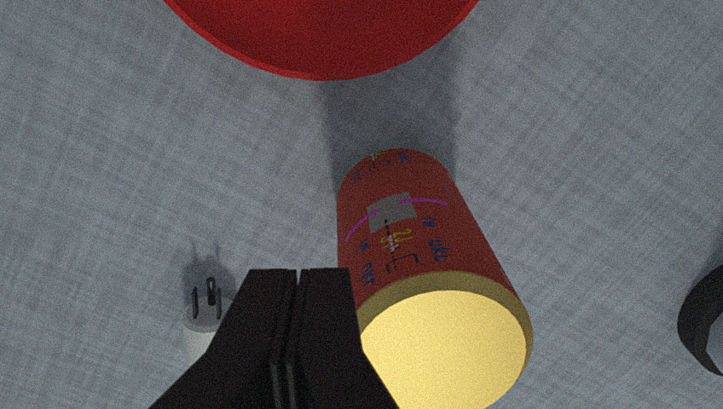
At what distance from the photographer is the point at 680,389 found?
35.0 cm

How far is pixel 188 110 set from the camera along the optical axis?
0.796 feet

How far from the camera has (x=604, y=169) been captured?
0.884 feet

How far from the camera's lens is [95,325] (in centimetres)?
29.7

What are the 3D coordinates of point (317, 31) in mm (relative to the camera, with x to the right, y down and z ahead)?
(-20, -77, 217)

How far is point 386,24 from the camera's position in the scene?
0.705 feet

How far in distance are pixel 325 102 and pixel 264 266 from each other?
10.4 centimetres

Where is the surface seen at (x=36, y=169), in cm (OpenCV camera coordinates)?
(-16.8, -1.8, 25.2)

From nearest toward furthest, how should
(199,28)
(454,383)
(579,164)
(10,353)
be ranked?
(454,383), (199,28), (579,164), (10,353)

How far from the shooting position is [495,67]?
24.1 cm

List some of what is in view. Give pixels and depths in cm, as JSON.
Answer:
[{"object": "can", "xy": [428, 285], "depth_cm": 15.0}, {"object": "plug", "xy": [202, 320], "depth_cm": 26.9}]

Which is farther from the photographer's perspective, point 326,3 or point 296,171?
point 296,171

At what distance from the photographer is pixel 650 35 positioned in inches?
9.39

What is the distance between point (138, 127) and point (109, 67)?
0.100 feet

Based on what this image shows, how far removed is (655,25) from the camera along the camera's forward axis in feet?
0.777

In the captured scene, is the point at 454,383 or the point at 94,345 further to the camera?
the point at 94,345

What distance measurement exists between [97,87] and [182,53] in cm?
4.5

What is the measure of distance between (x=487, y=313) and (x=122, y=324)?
0.238m
